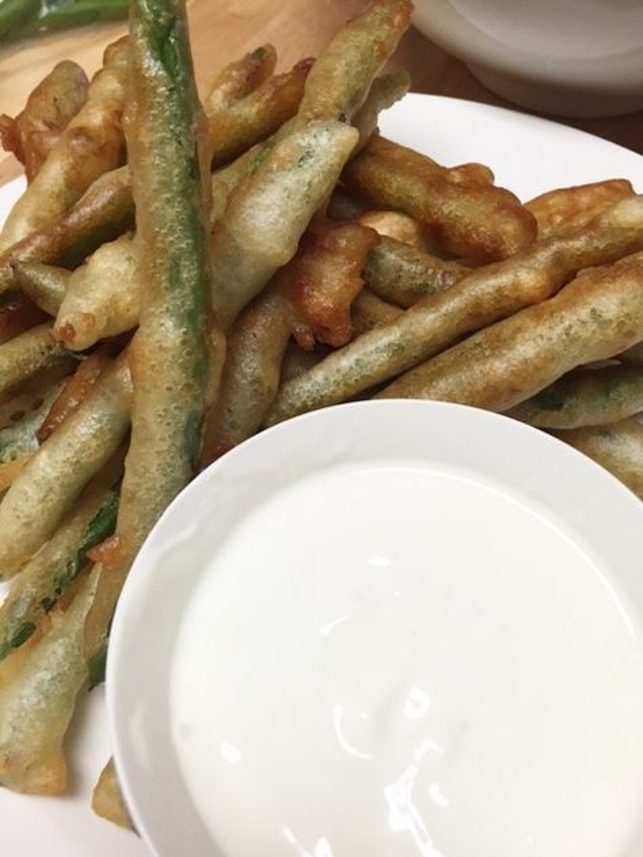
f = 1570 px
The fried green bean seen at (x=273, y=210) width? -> about 0.014 metres
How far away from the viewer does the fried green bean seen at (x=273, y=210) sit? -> about 0.269 metres
